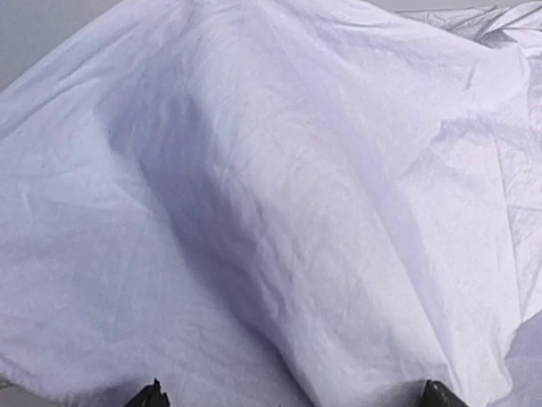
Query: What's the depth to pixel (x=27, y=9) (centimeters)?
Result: about 46.0 cm
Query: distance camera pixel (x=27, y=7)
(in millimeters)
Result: about 458 mm
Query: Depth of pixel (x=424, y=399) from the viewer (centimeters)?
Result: about 8.7 cm
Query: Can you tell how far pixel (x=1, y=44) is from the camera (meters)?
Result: about 0.466 m
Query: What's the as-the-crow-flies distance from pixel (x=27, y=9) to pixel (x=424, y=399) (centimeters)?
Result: about 66.0 cm
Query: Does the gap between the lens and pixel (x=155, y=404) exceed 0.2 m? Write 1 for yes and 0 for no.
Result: 0
